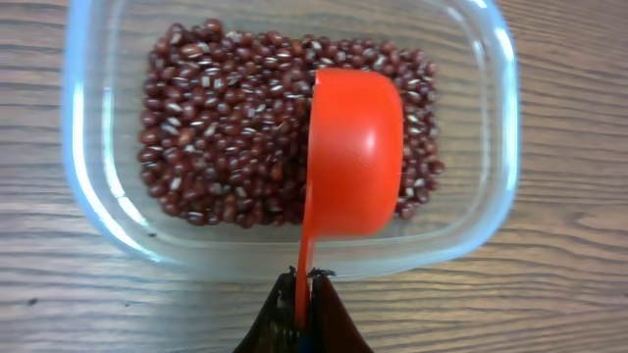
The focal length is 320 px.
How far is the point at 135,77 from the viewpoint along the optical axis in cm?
15.8

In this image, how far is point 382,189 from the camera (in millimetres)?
99

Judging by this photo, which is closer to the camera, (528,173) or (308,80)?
(308,80)

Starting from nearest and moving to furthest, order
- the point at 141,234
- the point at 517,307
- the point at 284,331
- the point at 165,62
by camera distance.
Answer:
the point at 284,331, the point at 165,62, the point at 141,234, the point at 517,307

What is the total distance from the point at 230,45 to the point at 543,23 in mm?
237

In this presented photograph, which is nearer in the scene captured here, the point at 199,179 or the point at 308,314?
the point at 308,314

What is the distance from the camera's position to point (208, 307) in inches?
6.41

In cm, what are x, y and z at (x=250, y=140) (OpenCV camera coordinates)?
(-2.6, -1.5, 13.8)

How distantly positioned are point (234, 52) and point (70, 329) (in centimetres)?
14.8

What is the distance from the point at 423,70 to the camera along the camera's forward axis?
6.26 inches

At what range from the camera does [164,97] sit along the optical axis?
0.430ft

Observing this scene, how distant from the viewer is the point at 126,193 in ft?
0.508

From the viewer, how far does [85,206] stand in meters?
0.150

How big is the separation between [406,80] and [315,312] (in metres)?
0.125

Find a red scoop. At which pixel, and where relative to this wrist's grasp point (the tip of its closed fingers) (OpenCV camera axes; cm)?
(354,148), offset (1.3, -4.3, 0.1)

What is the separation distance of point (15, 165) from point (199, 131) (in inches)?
3.52

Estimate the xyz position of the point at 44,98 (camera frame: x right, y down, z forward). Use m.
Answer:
(-0.125, -0.036, 0.148)

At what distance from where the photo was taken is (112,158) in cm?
15.4

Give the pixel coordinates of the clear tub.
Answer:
(93, 127)
